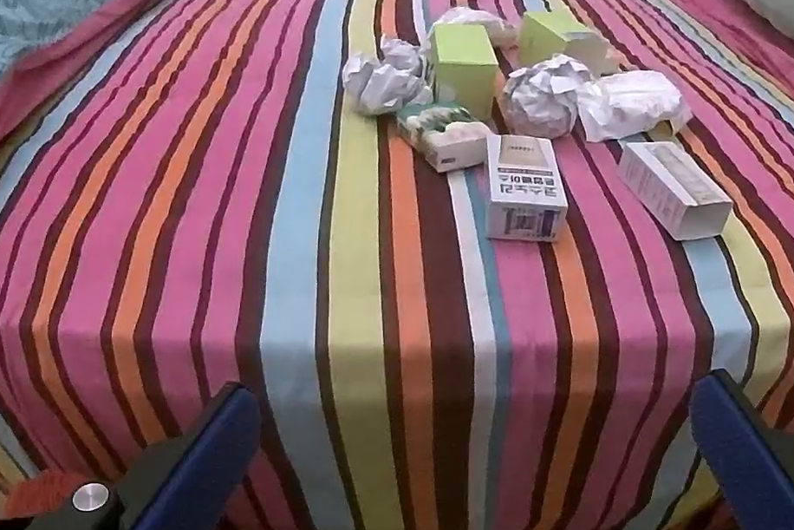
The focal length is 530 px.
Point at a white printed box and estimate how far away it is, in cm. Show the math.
Location: (523, 187)
Edges: (489, 188), (563, 188)
Apparent span = 563 - 489 = 74 px
Real span: about 4.7 cm
Distance = focal length * real span / apparent span = 530 * 4.7 / 74 = 33.7 cm
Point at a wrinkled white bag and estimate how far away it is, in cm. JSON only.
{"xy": [628, 101], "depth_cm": 44.2}
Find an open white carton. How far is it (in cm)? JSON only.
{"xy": [677, 193], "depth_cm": 34.2}
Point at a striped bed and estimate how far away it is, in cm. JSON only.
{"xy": [334, 287], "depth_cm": 30.0}
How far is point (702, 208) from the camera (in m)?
0.336
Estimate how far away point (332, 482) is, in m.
0.322
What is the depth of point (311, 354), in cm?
27.5
